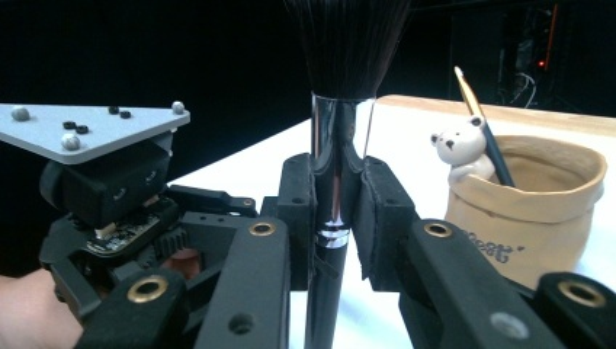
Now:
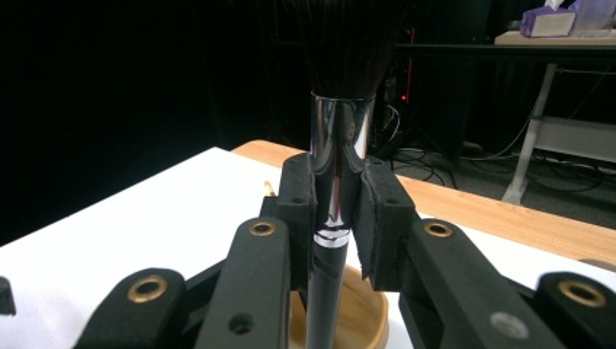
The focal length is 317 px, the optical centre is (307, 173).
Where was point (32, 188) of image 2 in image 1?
[194, 150]
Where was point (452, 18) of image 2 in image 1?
out of view
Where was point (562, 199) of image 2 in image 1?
out of view
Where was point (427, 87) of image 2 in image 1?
[578, 47]
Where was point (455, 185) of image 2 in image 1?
hidden
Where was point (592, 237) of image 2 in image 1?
out of view
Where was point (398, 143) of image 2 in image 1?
hidden
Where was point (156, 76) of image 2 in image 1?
[284, 53]
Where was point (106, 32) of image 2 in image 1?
[247, 16]
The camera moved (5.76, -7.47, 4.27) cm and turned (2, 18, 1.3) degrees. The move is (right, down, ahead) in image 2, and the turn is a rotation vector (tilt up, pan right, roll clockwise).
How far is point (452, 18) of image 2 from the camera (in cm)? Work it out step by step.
Same point in image 1: out of view, so can't triangulate
Depth by eye ≈ 141.6 cm
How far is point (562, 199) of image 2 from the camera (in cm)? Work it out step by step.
Same point in image 1: out of view, so can't triangulate
Depth by eye ≈ 145.7 cm
